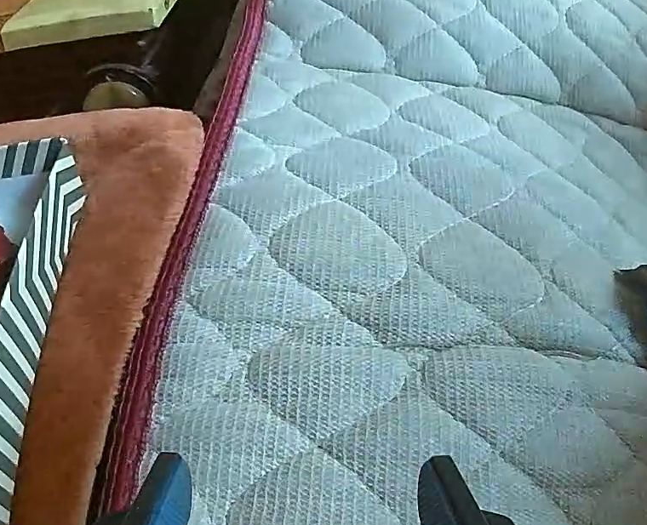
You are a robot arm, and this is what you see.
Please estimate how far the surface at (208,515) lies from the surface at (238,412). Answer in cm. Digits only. 4.3
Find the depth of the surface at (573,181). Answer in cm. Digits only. 32.8
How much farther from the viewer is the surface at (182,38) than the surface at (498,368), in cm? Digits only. 32.3
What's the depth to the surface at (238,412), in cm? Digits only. 20.2
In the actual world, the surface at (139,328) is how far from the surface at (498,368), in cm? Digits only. 15.5
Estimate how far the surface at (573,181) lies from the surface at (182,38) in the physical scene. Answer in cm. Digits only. 43.3
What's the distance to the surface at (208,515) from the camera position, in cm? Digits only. 17.6
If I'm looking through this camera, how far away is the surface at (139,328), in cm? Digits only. 20.8
